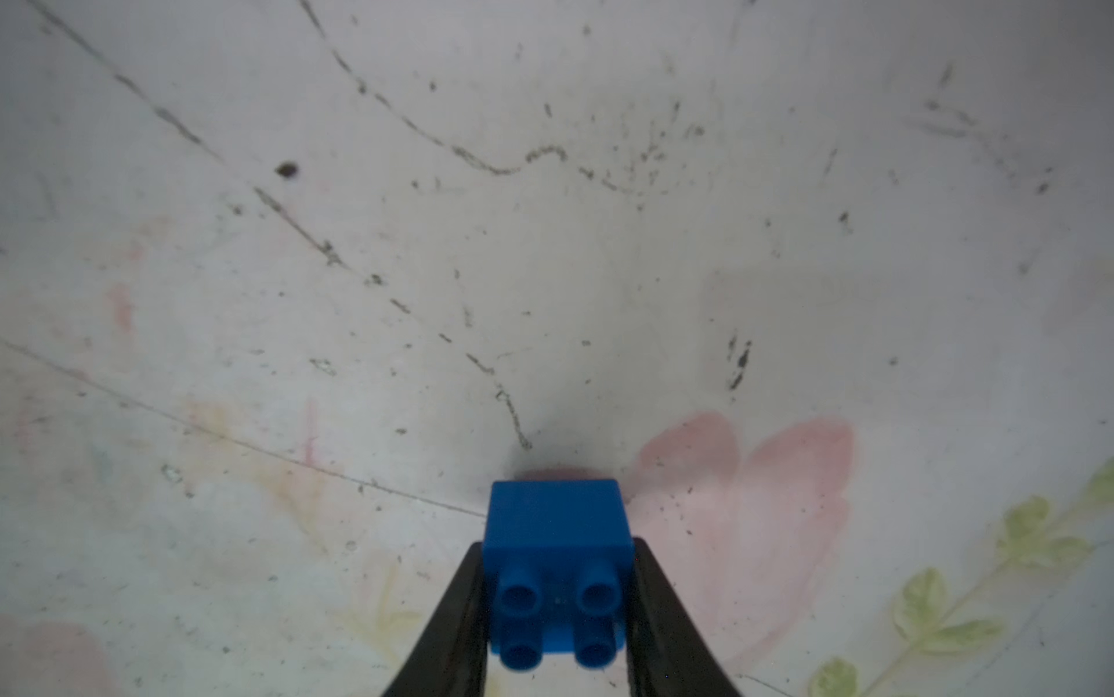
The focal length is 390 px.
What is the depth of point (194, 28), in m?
0.070
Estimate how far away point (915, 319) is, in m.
0.098
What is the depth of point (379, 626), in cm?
12.2
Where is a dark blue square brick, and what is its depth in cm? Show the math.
Position in the image: (559, 545)
Edge pixels: (485, 576), (630, 573)
Apparent size = sqrt((630 - 485)^2 + (576 - 573)^2) = 145 px
Physical size ≈ 3.1 cm
Depth = focal length * physical size / apparent size = 390 * 3.1 / 145 = 8.3 cm
